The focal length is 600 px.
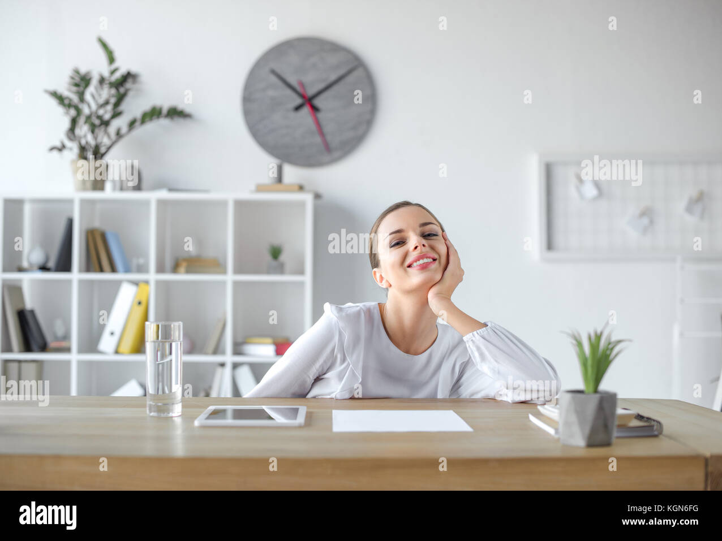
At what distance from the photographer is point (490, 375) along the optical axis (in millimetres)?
1379

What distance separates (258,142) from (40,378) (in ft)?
5.48

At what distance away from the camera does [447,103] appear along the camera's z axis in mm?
3268

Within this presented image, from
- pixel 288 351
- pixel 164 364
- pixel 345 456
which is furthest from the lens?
pixel 288 351

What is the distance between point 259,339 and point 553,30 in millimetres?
2314

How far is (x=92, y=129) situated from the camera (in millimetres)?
3067

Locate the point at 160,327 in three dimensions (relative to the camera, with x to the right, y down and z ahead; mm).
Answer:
(-372, 105, 1103)

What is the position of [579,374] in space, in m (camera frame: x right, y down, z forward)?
(1.15, 0.55, 3.15)

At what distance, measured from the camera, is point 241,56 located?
10.7 feet

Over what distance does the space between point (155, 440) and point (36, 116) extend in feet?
9.91

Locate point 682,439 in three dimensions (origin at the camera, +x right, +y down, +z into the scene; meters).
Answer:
(0.52, 0.27, 0.96)

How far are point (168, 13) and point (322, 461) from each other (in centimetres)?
313

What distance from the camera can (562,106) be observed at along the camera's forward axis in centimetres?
328

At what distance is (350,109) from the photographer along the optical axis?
3228mm

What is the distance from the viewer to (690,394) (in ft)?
10.6

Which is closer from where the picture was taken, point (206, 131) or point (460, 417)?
point (460, 417)

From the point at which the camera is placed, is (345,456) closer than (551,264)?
Yes

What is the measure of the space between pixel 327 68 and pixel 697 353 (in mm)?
2540

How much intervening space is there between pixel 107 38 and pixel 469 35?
1993mm

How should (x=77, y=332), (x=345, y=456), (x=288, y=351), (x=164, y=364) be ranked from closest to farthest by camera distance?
(x=345, y=456) < (x=164, y=364) < (x=288, y=351) < (x=77, y=332)

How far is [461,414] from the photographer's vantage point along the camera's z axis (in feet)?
3.76

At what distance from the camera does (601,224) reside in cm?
326

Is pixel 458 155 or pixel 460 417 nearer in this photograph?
pixel 460 417
